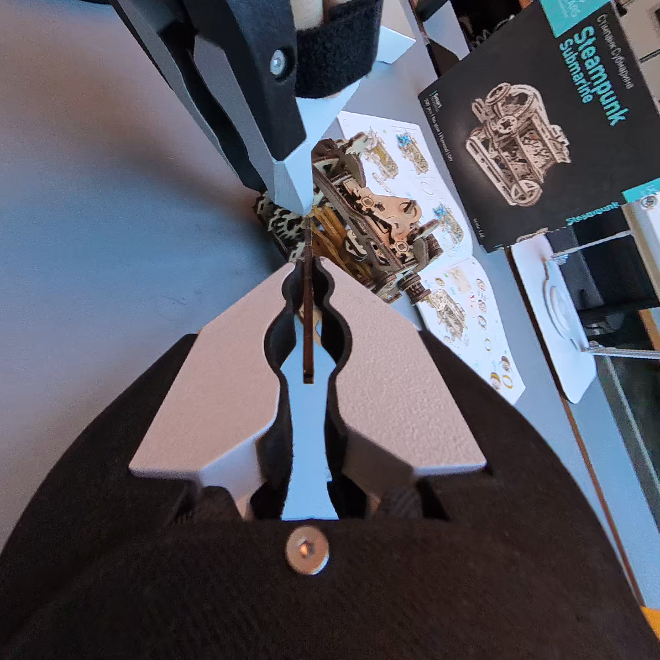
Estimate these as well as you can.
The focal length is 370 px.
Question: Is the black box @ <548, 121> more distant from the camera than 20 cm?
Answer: yes

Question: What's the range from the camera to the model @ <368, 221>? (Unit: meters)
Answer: 0.176 m

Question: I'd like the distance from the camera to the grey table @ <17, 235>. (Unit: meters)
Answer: 0.134 m

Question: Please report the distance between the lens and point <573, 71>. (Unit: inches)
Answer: 12.2 in

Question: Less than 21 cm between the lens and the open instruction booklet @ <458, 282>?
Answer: no

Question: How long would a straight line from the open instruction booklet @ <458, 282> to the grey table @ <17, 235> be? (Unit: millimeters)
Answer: 325 mm

